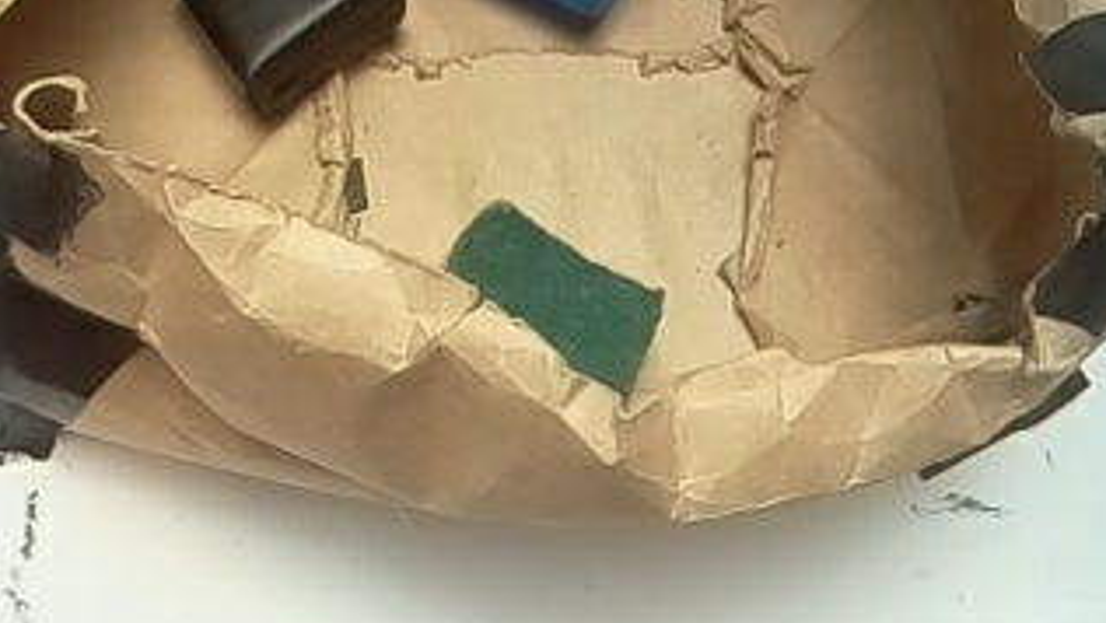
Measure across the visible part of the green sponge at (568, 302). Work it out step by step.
True size ≈ 5.3 cm
Edge pixels: (457, 238), (648, 348)
Size in pixels = √((648 − 457)² + (348 − 238)²) = 220 px
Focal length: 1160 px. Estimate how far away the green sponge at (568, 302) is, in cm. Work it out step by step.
Distance from the camera = focal length × true size / size in pixels = 1160 × 5.3 / 220 = 27.9 cm
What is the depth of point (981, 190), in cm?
29.1
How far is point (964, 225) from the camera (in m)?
0.294
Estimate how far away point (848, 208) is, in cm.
29.7
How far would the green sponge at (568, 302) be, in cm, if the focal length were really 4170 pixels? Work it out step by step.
Distance from the camera = focal length × true size / size in pixels = 4170 × 5.3 / 220 = 100.5 cm
